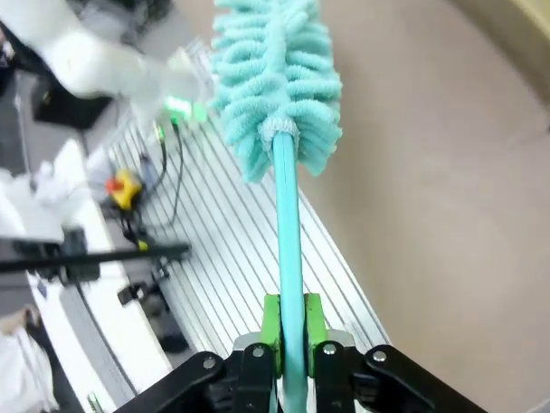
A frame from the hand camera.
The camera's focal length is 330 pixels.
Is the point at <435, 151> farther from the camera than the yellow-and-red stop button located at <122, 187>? no
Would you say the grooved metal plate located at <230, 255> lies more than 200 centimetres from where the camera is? no
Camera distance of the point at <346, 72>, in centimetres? 50.4 centimetres
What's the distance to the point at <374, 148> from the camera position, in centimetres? 48.4 centimetres
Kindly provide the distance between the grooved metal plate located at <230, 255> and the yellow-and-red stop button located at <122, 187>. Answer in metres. 0.358 metres
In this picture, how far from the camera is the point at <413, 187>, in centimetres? 45.7 centimetres
